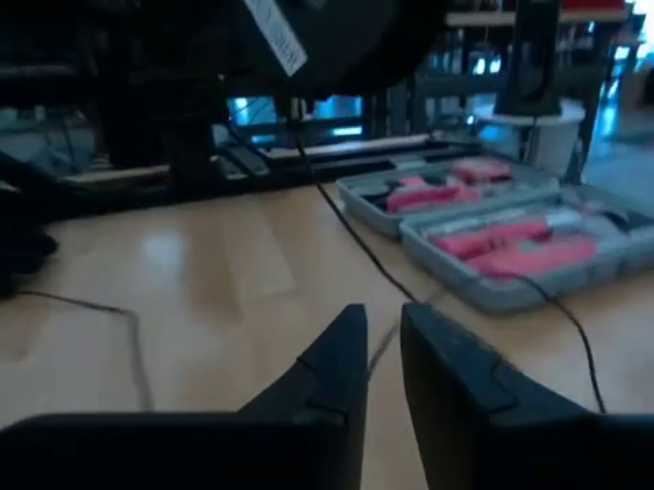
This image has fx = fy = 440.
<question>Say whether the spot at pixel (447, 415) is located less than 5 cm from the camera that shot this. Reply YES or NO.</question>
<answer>NO.</answer>
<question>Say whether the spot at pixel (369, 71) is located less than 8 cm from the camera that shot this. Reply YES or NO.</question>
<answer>NO.</answer>
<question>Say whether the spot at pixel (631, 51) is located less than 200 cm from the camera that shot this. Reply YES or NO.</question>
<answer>NO.</answer>
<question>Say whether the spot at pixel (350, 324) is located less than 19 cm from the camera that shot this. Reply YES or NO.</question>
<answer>YES.</answer>
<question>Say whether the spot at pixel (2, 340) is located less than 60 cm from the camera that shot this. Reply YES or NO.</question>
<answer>YES.</answer>
